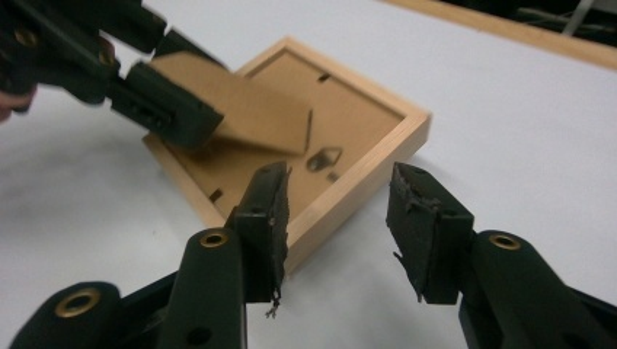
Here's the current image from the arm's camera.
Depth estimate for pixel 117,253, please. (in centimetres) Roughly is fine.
17 centimetres, roughly.

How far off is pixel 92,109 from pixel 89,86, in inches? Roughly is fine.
Around 7 inches, point to point.

